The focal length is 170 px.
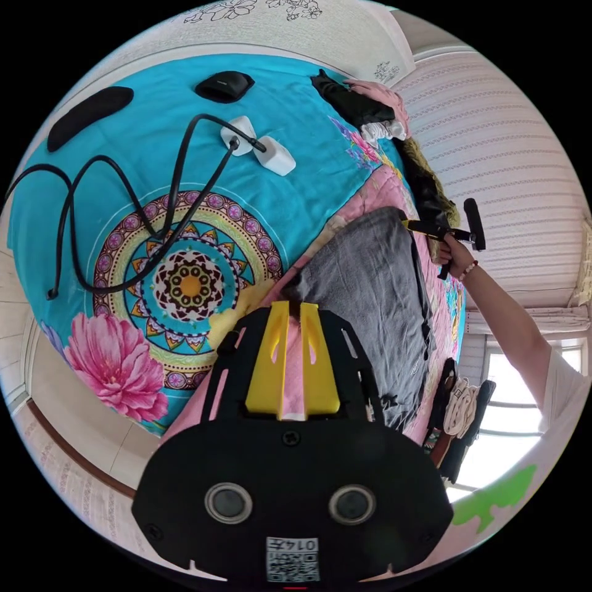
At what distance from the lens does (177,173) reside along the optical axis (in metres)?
0.07

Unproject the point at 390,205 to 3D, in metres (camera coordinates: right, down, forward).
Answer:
(0.232, -0.242, 0.365)

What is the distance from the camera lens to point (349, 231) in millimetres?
262

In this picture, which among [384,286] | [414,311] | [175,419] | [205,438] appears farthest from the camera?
[414,311]

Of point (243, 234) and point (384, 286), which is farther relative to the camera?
point (384, 286)

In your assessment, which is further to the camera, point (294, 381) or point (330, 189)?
point (330, 189)

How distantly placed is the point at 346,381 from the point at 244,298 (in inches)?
4.90

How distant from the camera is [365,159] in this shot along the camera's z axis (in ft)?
1.10

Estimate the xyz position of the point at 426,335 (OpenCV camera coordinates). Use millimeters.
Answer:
(398, 106, 451)

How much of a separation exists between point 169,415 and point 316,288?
21.0cm

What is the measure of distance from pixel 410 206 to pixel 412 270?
268mm

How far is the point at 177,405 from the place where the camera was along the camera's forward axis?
12.3cm

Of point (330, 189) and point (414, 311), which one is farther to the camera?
point (414, 311)

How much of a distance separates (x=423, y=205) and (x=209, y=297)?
0.76 m

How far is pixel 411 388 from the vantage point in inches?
15.88

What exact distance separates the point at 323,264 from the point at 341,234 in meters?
0.07

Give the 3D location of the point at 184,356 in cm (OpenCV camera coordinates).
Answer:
(-10.1, 4.9, 12.9)

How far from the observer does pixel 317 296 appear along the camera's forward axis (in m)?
0.20

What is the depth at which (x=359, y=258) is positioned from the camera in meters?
0.27

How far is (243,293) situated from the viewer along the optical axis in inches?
6.42

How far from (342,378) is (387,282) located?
0.30 meters

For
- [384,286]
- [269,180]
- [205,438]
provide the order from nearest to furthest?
1. [205,438]
2. [269,180]
3. [384,286]

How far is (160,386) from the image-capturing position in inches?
4.56
